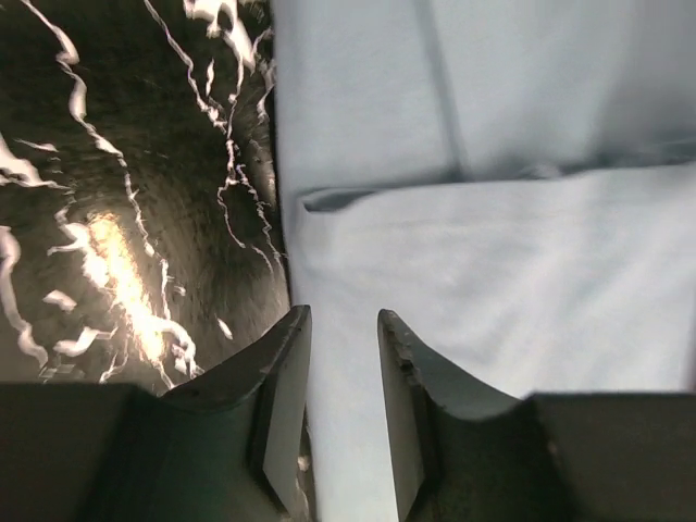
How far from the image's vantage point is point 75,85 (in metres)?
0.159

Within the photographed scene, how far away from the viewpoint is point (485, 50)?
202 mm

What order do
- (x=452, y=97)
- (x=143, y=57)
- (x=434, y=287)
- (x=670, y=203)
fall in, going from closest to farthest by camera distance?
1. (x=143, y=57)
2. (x=452, y=97)
3. (x=434, y=287)
4. (x=670, y=203)

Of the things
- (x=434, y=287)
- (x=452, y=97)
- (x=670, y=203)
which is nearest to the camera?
(x=452, y=97)

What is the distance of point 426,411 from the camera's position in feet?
0.216

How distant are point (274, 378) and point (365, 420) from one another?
0.169 metres

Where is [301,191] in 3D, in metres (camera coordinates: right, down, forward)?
(-0.022, -0.034, 0.195)

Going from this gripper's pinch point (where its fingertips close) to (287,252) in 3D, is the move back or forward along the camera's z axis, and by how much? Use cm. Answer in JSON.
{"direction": "forward", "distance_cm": 5.3}

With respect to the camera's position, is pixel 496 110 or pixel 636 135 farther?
pixel 636 135

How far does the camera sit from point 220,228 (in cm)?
18.9

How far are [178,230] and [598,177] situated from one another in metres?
0.223

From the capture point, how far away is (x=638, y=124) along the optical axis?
0.792ft

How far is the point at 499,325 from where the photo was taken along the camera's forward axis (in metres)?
0.248

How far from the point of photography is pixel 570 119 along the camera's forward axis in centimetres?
22.7

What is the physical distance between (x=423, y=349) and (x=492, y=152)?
0.149 m

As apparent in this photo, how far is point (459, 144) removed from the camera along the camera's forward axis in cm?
21.2

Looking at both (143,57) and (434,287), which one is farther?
(434,287)

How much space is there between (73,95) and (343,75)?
0.107 m

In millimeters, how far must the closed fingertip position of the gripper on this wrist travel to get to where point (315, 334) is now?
71

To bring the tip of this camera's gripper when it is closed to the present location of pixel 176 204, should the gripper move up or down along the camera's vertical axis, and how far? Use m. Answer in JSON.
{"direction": "up", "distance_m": 0.045}

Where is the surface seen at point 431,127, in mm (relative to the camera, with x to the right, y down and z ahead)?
(39, -67, 205)

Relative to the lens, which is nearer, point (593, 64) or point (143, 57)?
point (143, 57)

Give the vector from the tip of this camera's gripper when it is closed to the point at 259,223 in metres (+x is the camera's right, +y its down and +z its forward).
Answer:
(-0.039, -0.038, 0.045)

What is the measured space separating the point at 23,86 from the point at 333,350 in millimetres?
171

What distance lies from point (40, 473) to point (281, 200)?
17.1 cm

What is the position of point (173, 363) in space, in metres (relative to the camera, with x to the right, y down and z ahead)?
(-0.084, 0.047, 0.200)

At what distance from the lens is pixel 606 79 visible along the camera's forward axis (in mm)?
227
